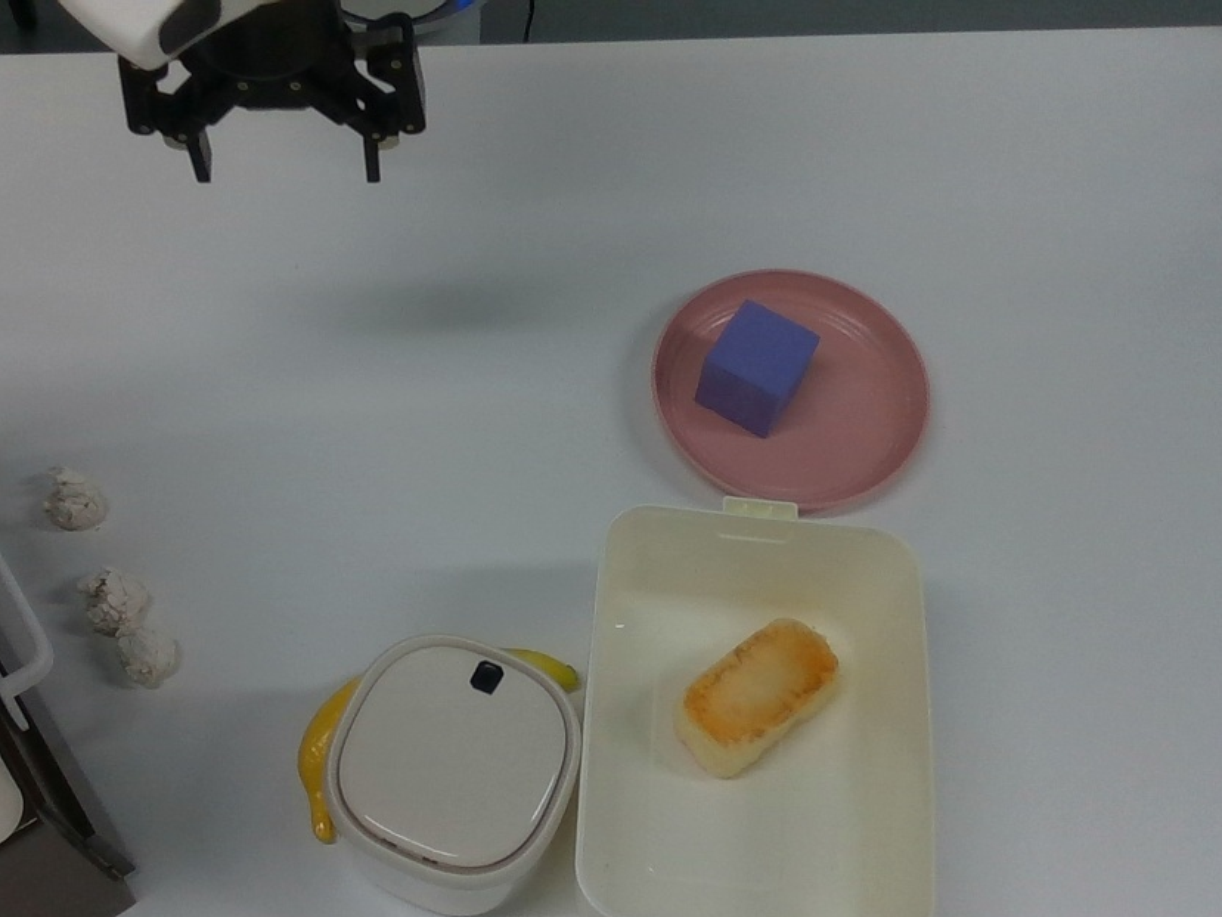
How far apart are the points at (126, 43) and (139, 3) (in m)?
0.016
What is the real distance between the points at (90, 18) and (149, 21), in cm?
2.7
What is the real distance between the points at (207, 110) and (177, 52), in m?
0.032
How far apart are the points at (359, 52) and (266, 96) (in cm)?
5.5
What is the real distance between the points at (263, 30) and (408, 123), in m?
0.115
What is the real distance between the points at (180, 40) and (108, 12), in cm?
3.1
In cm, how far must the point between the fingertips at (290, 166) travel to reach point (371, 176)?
4.7
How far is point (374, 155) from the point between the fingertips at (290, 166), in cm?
5.5
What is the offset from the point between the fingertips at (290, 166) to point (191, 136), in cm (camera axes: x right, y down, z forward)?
-4.5, -0.3, -4.5
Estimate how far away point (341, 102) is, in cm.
66.6
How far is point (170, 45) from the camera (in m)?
0.543
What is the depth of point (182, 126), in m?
0.683
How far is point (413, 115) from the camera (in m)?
0.678
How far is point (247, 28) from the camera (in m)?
0.583
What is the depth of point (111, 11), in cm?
52.7
